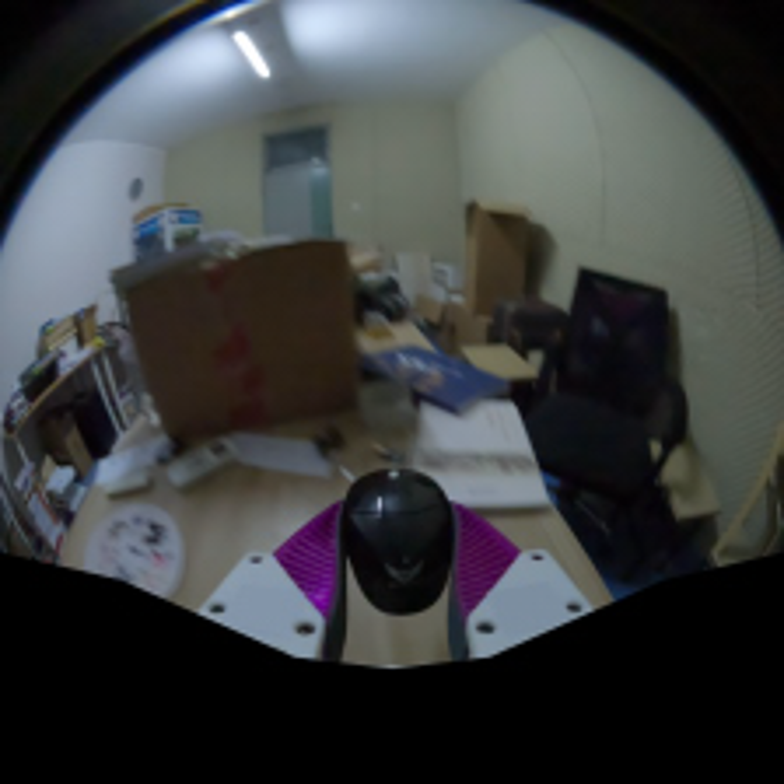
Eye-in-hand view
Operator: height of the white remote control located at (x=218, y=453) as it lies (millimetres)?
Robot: About 18 mm.
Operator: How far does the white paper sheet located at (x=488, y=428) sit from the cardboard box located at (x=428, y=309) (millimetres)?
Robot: About 2555 mm.
